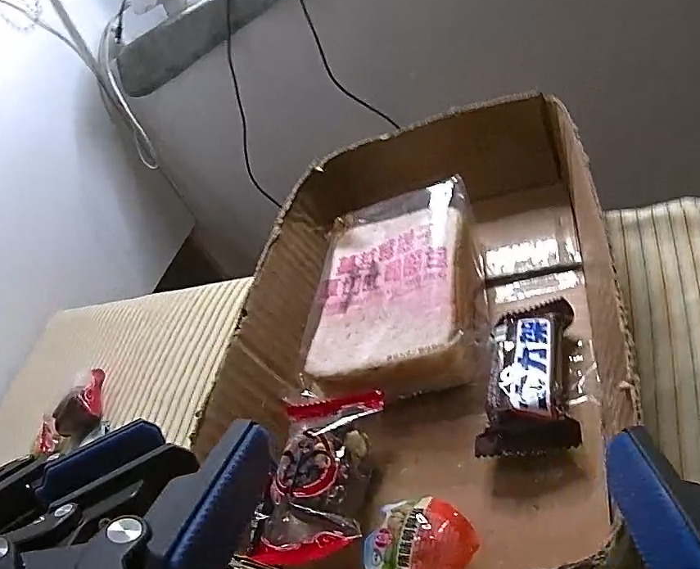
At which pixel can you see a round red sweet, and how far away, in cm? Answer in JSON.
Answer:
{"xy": [424, 540], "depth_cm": 16.8}

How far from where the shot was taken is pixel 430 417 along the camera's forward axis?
0.741ft

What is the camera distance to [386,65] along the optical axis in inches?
21.72

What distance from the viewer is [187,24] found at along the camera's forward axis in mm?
578

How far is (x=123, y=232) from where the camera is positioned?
2.387ft

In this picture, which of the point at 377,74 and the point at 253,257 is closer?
the point at 377,74

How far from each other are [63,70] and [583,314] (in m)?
0.758

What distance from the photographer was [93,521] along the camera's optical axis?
127 mm

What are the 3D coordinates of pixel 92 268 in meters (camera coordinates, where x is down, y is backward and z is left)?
(-0.024, -0.673, 0.382)

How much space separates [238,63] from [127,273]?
355 millimetres

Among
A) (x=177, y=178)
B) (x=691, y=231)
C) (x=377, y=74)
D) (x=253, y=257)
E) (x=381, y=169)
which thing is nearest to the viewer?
(x=691, y=231)

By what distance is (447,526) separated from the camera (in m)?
0.169

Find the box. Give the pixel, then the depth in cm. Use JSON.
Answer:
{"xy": [260, 303], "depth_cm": 27.1}

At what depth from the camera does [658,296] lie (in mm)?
216

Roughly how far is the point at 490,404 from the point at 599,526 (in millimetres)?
66

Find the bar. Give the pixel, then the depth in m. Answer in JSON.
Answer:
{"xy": [530, 377], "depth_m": 0.190}

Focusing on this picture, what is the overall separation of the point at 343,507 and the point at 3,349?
563 millimetres

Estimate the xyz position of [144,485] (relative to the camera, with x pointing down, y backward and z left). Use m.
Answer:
(0.063, -0.145, 0.069)

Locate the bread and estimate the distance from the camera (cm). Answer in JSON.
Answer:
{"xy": [399, 303], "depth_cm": 24.5}

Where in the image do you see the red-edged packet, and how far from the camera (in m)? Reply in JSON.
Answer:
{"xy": [318, 475], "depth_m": 0.199}

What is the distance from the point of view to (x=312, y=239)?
12.77 inches

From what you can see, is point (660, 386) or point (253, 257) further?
point (253, 257)
